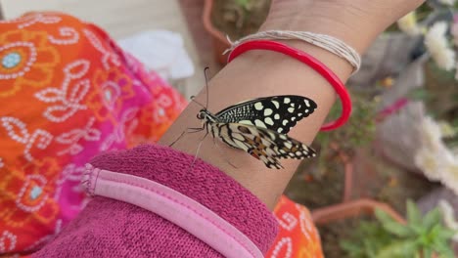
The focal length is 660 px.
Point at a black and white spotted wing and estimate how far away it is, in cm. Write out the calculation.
Position in the image: (260, 143)
Endpoints: (207, 127), (314, 155)
Span in the image = √((314 − 207)² + (155 − 127)²) = 111 px
Real span ≈ 4.4 cm
Distance from the camera = focal length × real span ÷ span in the image = 660 × 4.4 ÷ 111 = 26.2 cm
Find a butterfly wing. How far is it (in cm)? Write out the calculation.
Position in the image: (269, 112)
Endpoints: (215, 115), (316, 107)
Span in the image = √((316 − 215)² + (115 − 107)²) = 101 px
Real span ≈ 4.2 cm
Distance from the camera = focal length × real span ÷ span in the image = 660 × 4.2 ÷ 101 = 27.4 cm
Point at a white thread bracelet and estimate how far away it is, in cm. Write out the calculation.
Position in the image: (309, 39)
Endpoints: (227, 36), (358, 54)
Span in the image = √((358 − 227)² + (54 − 36)²) = 132 px
Real span ≈ 6.0 cm
Distance from the camera = focal length × real span ÷ span in the image = 660 × 6.0 ÷ 132 = 30.0 cm
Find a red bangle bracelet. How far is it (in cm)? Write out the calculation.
Position in the image: (310, 64)
Endpoints: (247, 41), (350, 105)
Span in the image = √((350 − 247)² + (105 − 41)²) = 121 px
Real span ≈ 5.5 cm
Distance from the camera = focal length × real span ÷ span in the image = 660 × 5.5 ÷ 121 = 30.0 cm
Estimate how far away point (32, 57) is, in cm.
31.7
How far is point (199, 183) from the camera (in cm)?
26.1
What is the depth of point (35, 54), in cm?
31.8
